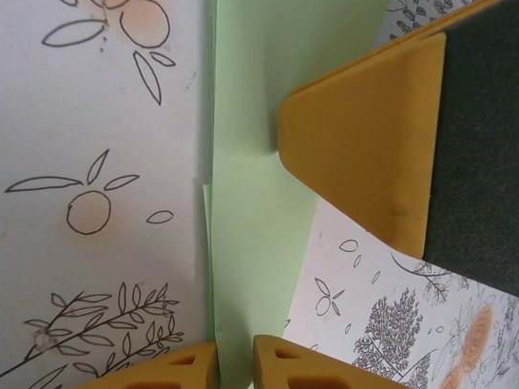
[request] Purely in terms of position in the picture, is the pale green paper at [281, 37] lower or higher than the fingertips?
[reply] Higher.
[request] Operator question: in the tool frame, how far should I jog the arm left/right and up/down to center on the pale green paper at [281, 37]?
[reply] 1.1cm right and 7.2cm up.
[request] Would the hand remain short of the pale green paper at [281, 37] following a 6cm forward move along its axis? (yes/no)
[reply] No.
